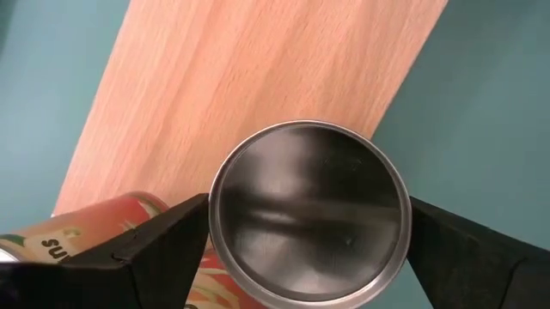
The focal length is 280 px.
Operator: how much left or right till im lined up with the can @ 52,240
Robot: Left 117 mm.
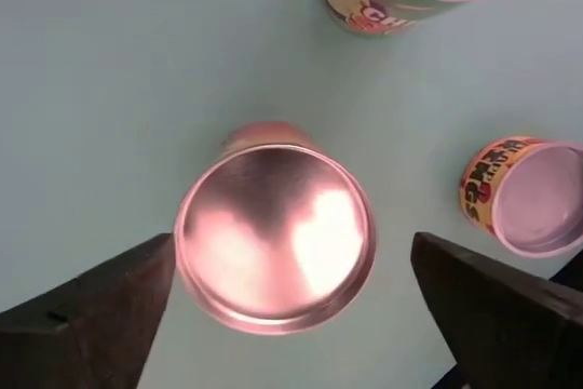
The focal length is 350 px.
Operator: how much left or right till im lined up with the can @ 536,182
Robot: Right 137 mm.
